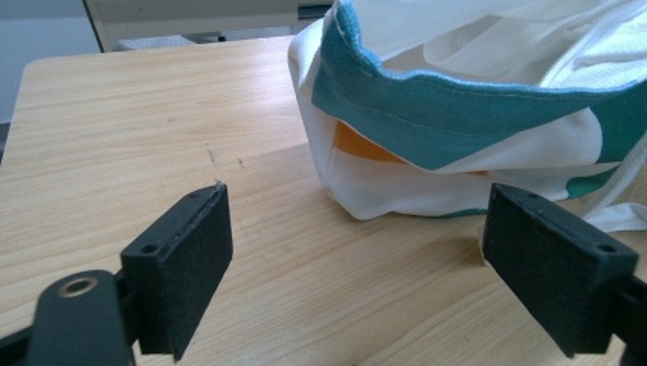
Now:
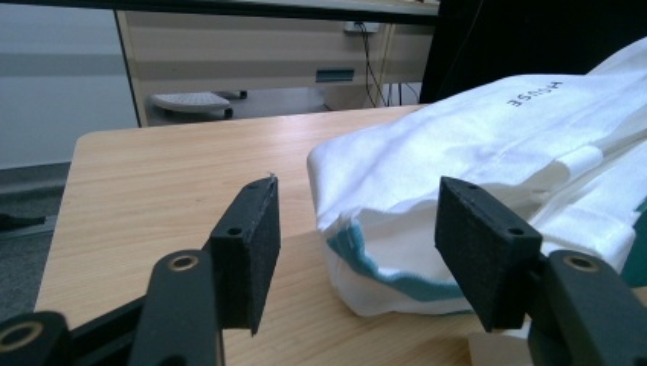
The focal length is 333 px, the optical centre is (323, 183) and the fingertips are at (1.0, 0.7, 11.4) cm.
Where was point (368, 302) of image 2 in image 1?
[367, 205]
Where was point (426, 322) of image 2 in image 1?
[431, 225]
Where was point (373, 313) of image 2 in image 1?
[372, 216]
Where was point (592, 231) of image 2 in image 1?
out of view
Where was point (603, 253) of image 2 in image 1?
out of view
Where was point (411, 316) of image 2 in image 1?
[414, 219]
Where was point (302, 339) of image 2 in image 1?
[294, 247]
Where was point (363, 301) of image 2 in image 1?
[362, 204]
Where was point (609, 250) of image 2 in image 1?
out of view
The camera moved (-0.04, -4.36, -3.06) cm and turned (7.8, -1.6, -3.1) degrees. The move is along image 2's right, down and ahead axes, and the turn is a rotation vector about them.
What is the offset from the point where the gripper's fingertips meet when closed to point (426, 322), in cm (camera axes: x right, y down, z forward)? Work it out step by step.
Match in image 1: (431, 225)
Lens distortion: small
With the camera's turn undone = (431, 225) rotated by (-7.8, 1.6, 3.1) degrees = (441, 279)
Disparity in y = 279 - 322 = -43 px
Pixels from centre = 279 - 183 = 96 px
Depth = (focal length * move down - pixels from centre * move ahead) / disparity = (333 * (-4.36) - 96 * (-3.06)) / (-43) = (-1451.88 - (-293.76)) / (-43) = -1158.12 / (-43) = 26.9 cm
Right of the camera = (x - centre x) * depth / focal length = (426 - 323) * 26.9 / 333 = 8.3 cm
Down from the camera = (y - centre y) * depth / focal length = (322 - 183) * 26.9 / 333 = 11.2 cm
From the fingertips = (right, down, depth) - fingertips = (8.3, 11.2, 26.9) - (1.0, 0.7, 11.4) = (7.3, 10.5, 15.5) cm
Is that point where the fingertips would close? no
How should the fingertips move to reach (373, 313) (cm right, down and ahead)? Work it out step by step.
Match in image 1: (372, 216)
Lens distortion: small
With the camera's turn undone = (372, 216) rotated by (-7.8, 1.6, 3.1) degrees = (380, 266)
Disparity in y = 266 - 313 = -47 px
Pixels from centre = 266 - 183 = 83 px
Depth = (focal length * move down - pixels from centre * move ahead) / disparity = (333 * (-4.36) - 83 * (-3.06)) / (-47) = (-1451.88 - (-253.98)) / (-47) = -1197.9 / (-47) = 25.5 cm
Right of the camera = (x - centre x) * depth / focal length = (373 - 323) * 25.5 / 333 = 3.8 cm
Down from the camera = (y - centre y) * depth / focal length = (313 - 183) * 25.5 / 333 = 10.0 cm
From the fingertips = (right, down, depth) - fingertips = (3.8, 10.0, 25.5) - (1.0, 0.7, 11.4) = (2.8, 9.3, 14.1) cm
Is that point where the fingertips would close? no
